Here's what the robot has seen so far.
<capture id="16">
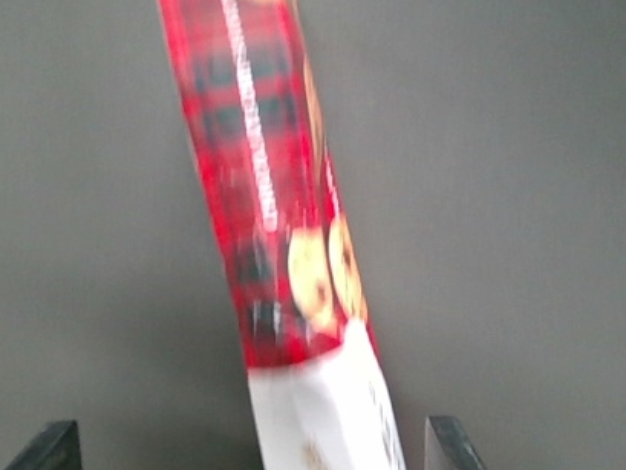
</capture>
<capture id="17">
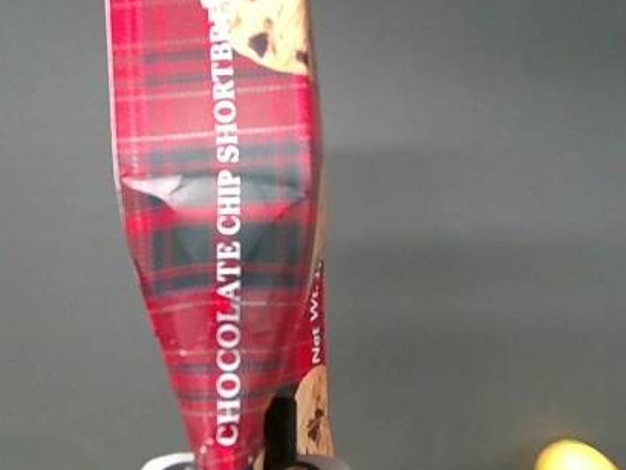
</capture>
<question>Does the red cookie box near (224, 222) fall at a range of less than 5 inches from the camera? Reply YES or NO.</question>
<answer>YES</answer>
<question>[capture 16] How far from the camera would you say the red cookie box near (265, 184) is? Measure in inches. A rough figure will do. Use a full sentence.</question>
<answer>Relative to the camera, the red cookie box near (265, 184) sits at a depth of 7 inches.</answer>
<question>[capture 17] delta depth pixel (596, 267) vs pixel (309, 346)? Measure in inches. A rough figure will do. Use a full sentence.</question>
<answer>The difference in camera distance, pixel (596, 267) minus pixel (309, 346), is 10 inches.</answer>
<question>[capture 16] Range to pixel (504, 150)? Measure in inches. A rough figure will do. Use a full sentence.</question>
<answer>Relative to the camera, pixel (504, 150) sits at a depth of 11 inches.</answer>
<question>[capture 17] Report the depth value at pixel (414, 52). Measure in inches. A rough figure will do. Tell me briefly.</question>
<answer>In camera coordinates, pixel (414, 52) has a depth of 16 inches.</answer>
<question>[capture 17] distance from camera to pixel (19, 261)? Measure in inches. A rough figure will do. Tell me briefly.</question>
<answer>Pixel (19, 261) lies at roughly 17 inches from the camera.</answer>
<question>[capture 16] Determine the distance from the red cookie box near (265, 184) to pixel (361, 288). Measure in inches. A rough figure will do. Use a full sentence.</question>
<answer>The 3D distance between the red cookie box near (265, 184) and pixel (361, 288) comes to 4 inches.</answer>
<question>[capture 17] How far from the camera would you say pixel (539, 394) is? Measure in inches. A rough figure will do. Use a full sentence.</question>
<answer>From where the picture was taken, pixel (539, 394) is about 17 inches away.</answer>
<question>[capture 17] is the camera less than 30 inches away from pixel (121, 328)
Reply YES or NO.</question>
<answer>YES</answer>
